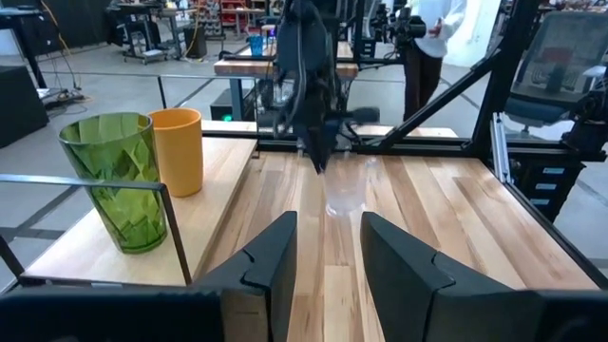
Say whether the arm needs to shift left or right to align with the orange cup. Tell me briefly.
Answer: Should be left.
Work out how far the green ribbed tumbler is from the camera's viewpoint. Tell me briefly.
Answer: 358 mm.
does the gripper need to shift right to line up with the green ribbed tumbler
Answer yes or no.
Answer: No
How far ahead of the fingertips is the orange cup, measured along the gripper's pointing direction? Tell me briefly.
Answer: 323 mm in the pointing direction.
